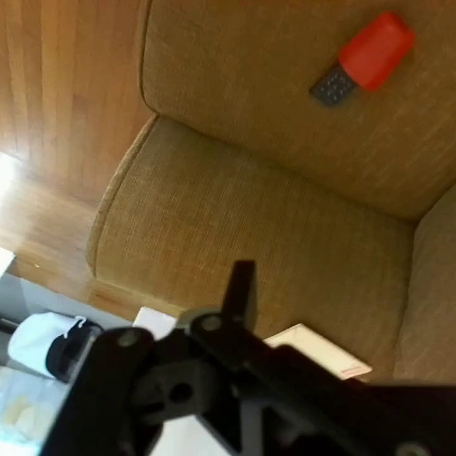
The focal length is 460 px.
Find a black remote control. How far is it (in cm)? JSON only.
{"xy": [334, 85], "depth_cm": 70.9}
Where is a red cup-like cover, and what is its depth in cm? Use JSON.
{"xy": [376, 51], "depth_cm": 62.1}
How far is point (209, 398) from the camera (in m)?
0.117
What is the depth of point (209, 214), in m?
0.840
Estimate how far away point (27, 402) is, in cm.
297.5
